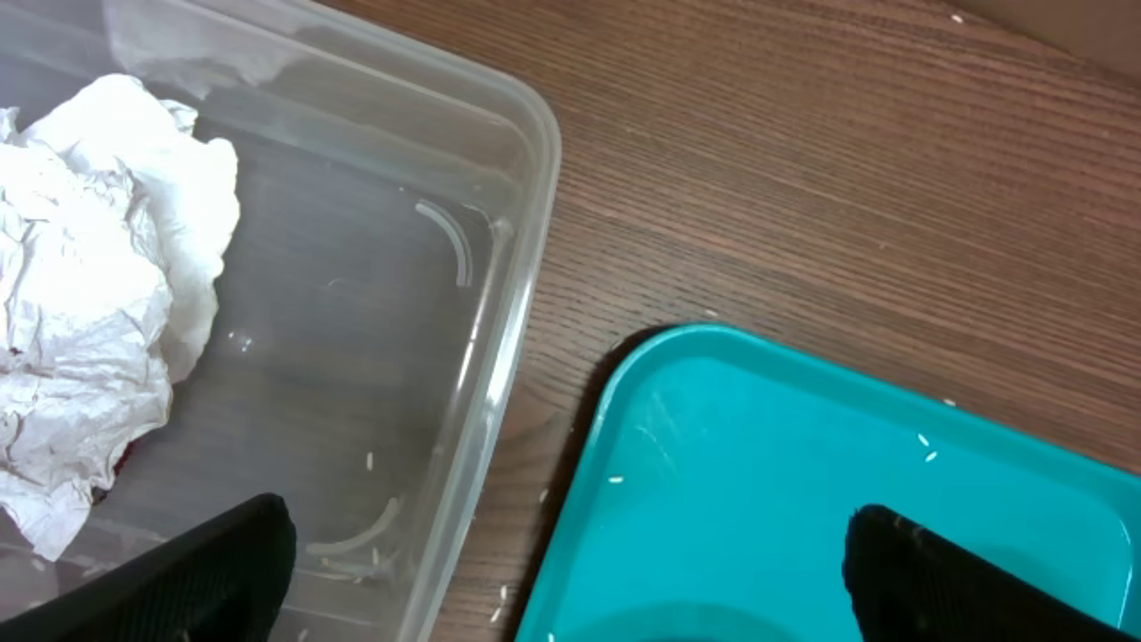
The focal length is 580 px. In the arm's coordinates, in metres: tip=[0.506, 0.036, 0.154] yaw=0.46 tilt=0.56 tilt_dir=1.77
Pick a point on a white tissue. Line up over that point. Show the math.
White tissue: at (116, 188)
Spot straight below the gripper: (511, 431)
Offset right in the picture ≈ -0.131 m
Offset up in the picture ≈ 0.083 m
Picture right, in the arm's axes = (cos(yaw), sin(yaw)) = (cos(0.46), sin(0.46)) = (0.896, 0.444)
Picture up, in the arm's axes = (-sin(yaw), cos(yaw)) = (-0.444, 0.896)
Move = offset right × picture right + offset up × picture up = -0.131 × (0.896, 0.444) + 0.083 × (-0.444, 0.896) = (-0.154, 0.016) m
New position = tip + move = (0.506, 0.036) + (-0.154, 0.016) = (0.352, 0.052) m
Length of the move = √((-0.154)² + 0.016²) = 0.155 m
Lined up already (within 0.02 m)? 0.155 ≥ 0.02, so no
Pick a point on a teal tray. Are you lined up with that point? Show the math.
Teal tray: at (751, 439)
Spot straight below the gripper: (511, 431)
Offset right in the picture ≈ 0.107 m
Offset up in the picture ≈ -0.004 m
Picture right, in the arm's axes = (cos(yaw), sin(yaw)) = (cos(0.46), sin(0.46)) = (0.896, 0.444)
Picture up, in the arm's axes = (-sin(yaw), cos(yaw)) = (-0.444, 0.896)
Move = offset right × picture right + offset up × picture up = 0.107 × (0.896, 0.444) + (-0.004) × (-0.444, 0.896) = (0.098, 0.044) m
New position = tip + move = (0.506, 0.036) + (0.098, 0.044) = (0.604, 0.080) m
Length of the move = √(0.098² + 0.044²) = 0.107 m
Lined up (within 0.02 m)? 0.107 ≥ 0.02, so no
